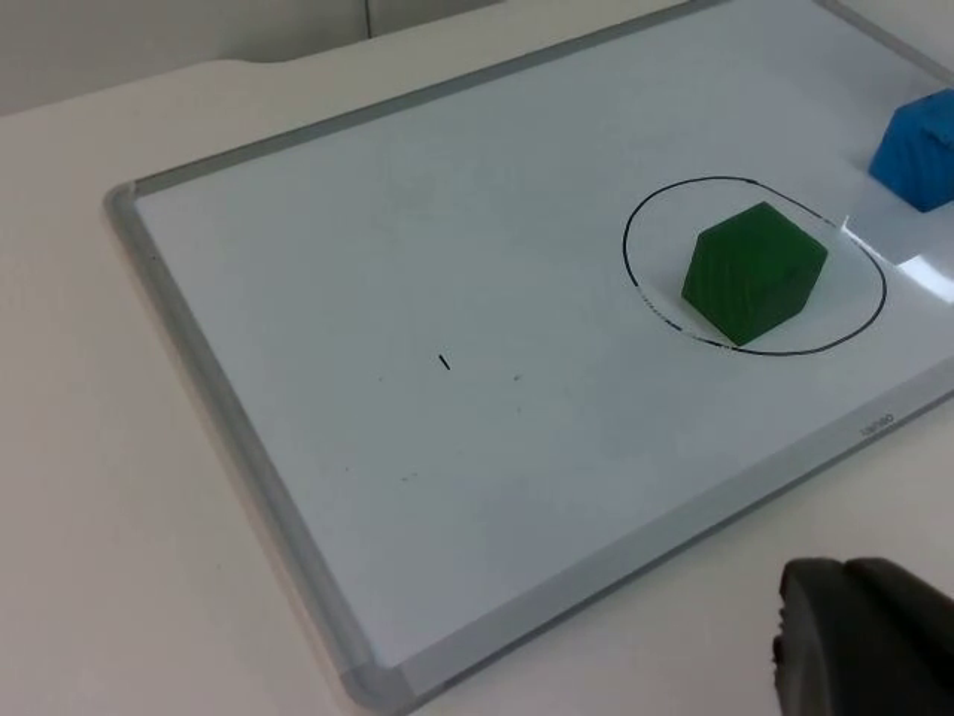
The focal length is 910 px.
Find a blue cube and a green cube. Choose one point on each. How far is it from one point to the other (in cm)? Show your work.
Blue cube: pixel (917, 145), depth ~ 57.0 cm
Green cube: pixel (755, 273), depth ~ 47.8 cm
Offset in the image plane ~ 15.4 cm
Depth offset = 57.0 - 47.8 = 9.2 cm
Distance = sqrt(offset in the image plane**2 + depth offset**2) = sqrt(15.4**2 + 9.2**2) = 17.9 cm
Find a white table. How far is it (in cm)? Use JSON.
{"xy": [88, 492], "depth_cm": 45.1}
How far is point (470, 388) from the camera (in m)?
0.491
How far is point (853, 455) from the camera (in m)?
0.470
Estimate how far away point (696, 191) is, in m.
0.599
